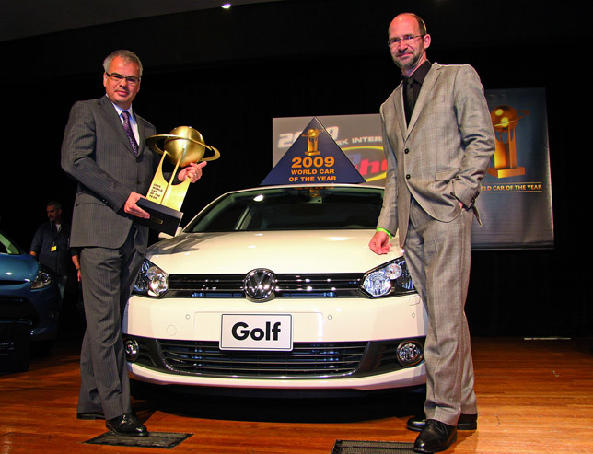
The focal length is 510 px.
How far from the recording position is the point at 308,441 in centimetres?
173

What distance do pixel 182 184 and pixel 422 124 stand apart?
93cm

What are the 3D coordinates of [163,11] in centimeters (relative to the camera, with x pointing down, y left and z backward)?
(-230, 142, -548)

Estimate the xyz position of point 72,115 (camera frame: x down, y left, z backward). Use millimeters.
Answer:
(-419, 843, -1931)

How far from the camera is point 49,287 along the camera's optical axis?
3.73 meters

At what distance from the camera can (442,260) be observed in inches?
65.5

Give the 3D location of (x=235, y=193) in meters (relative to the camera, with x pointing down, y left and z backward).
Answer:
(-0.18, 0.34, -2.84)

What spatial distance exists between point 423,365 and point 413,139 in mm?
775

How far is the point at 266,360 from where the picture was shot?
1.76 meters

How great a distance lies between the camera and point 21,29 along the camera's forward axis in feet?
19.0

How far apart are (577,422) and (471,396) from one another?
53 centimetres

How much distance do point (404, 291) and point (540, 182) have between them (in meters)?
4.06

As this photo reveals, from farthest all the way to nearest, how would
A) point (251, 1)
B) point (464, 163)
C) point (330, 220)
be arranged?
point (251, 1), point (330, 220), point (464, 163)

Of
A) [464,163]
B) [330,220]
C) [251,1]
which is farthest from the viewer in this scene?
[251,1]

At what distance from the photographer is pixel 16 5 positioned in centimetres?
526

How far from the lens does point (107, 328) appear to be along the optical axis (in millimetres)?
1850

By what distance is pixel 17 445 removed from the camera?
5.64 feet

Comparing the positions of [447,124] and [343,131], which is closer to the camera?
[447,124]

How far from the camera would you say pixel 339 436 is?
5.82 ft

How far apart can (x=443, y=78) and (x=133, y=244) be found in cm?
128

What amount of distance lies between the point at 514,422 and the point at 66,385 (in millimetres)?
2267

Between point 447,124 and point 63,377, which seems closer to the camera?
point 447,124

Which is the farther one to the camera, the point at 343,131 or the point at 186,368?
the point at 343,131
